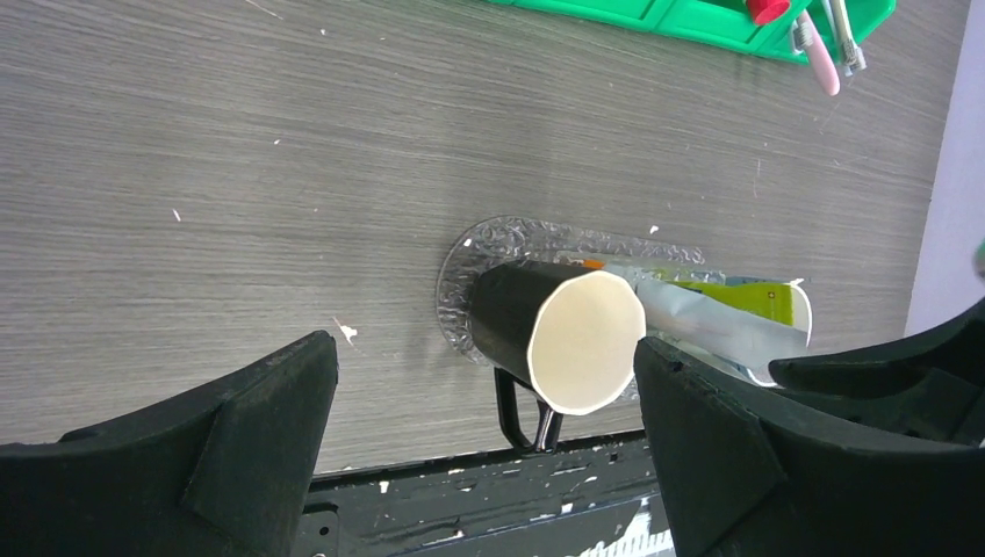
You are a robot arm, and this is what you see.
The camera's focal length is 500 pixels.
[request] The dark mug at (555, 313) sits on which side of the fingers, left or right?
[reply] Easy: right.
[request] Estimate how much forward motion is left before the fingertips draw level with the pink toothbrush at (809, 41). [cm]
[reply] Looks like 33.7 centimeters.
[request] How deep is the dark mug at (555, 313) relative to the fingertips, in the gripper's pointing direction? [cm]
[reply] Something like 7.9 centimeters.
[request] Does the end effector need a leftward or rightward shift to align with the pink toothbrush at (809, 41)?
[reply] Hmm, right.
